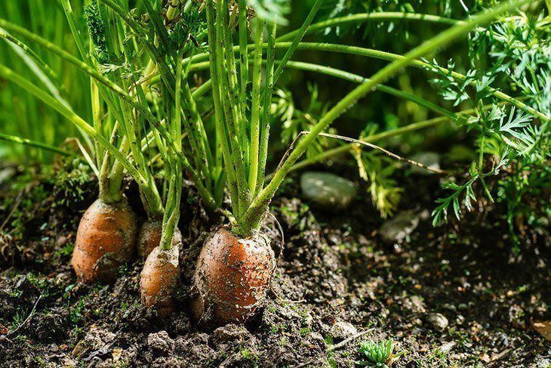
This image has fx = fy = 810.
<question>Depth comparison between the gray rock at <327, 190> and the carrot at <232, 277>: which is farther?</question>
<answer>gray rock</answer>
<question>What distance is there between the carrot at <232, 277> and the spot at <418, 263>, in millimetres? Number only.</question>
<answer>169</answer>
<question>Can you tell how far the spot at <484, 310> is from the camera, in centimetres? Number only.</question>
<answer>51.6</answer>
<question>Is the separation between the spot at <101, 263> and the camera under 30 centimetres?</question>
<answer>no</answer>
